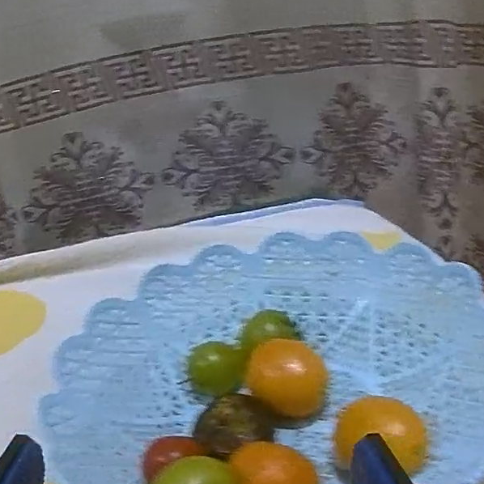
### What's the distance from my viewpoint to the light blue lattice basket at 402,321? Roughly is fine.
26 centimetres

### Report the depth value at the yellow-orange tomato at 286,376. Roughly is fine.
23 centimetres

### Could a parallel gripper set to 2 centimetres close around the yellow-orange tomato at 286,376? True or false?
false

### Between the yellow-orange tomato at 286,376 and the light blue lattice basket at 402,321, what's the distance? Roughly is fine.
8 centimetres

